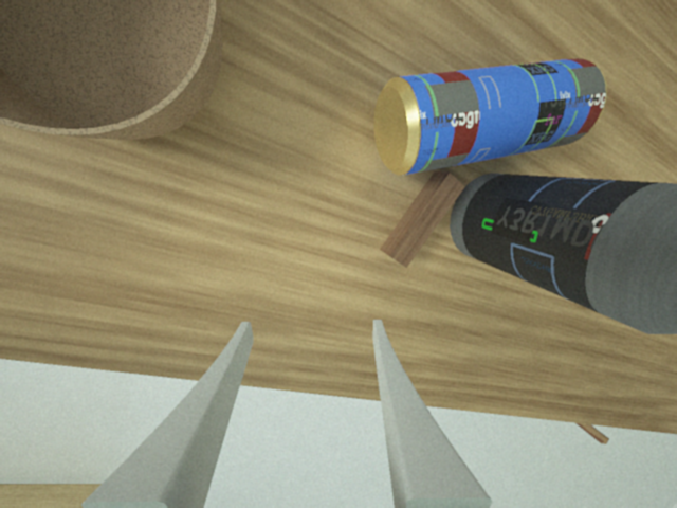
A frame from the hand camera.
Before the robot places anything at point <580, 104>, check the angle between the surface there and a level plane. 3 deg
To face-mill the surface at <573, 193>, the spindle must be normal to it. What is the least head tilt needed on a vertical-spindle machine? 90 deg
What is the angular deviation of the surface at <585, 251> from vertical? 1 deg
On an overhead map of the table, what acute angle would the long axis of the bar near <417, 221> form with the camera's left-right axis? 54 deg
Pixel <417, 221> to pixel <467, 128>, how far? 67 mm
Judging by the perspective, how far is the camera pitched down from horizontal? 66 deg
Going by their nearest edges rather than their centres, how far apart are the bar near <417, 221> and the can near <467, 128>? 6 mm
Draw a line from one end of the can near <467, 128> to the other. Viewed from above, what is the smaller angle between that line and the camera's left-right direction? 8 deg
